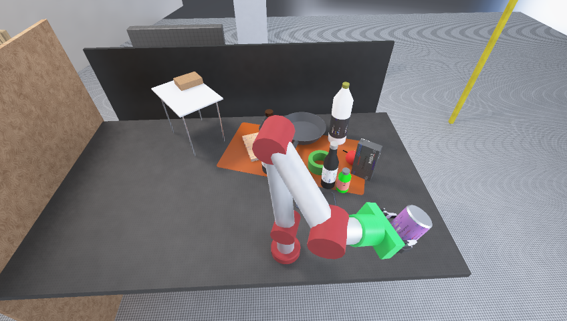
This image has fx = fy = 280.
**how far the point at (325, 154) from the box at (188, 81)
a) 0.70m
b) 1.15m**
a) 0.70m

**For the point at (299, 247) and the box at (188, 81), which is farther from the camera?
a) the box at (188, 81)
b) the point at (299, 247)**
a) the box at (188, 81)

**Say the depth of the bottle at (340, 115).
a) 0.58m
b) 1.27m
c) 0.26m
d) 2.77m**
b) 1.27m

**Which sits closer to the camera, the pan at (306, 128) or the point at (179, 41), in this frame?
a) the point at (179, 41)
b) the pan at (306, 128)**
b) the pan at (306, 128)

**farther from camera: the point at (287, 167) or the point at (325, 154)?
a) the point at (287, 167)
b) the point at (325, 154)**
b) the point at (325, 154)

**I want to know how far the point at (307, 188) is from the camera.
a) 0.59m
b) 0.88m**
a) 0.59m

**How far into the scene is the point at (172, 93), counting from the camera?
a) 6.77m
b) 3.86m
c) 1.26m
d) 2.20m**
c) 1.26m

**Does the point at (318, 125) sit beyond the 0.7m mark from the camera?
a) Yes
b) No**
a) Yes

